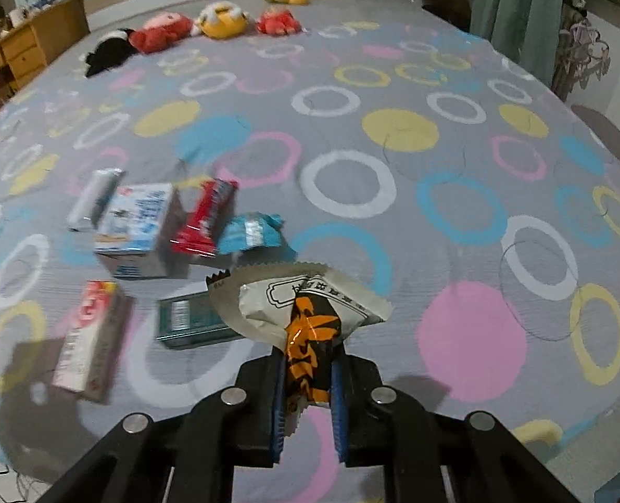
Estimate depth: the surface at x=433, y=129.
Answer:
The surface at x=433, y=129 sits about 404 mm away.
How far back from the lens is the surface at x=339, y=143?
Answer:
Close to 380 mm.
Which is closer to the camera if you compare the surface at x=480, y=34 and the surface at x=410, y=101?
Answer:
That would be the surface at x=410, y=101.
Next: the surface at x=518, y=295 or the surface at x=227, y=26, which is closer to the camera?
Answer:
Pretty sure it's the surface at x=518, y=295.
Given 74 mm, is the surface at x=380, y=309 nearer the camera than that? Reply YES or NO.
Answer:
NO
